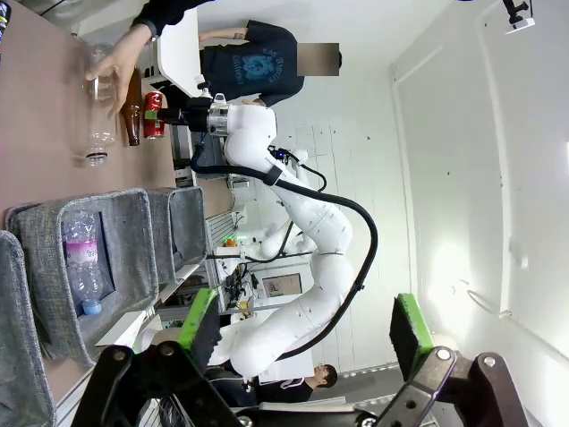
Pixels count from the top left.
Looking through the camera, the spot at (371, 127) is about 359cm away.
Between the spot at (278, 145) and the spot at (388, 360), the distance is 307cm.
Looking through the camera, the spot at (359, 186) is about 365cm away.
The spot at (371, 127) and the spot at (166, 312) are 291cm apart.
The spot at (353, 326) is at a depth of 377cm.
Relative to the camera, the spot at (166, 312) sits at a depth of 220cm.
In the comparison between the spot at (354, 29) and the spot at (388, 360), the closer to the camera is the spot at (354, 29).
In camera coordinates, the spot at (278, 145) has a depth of 358cm.
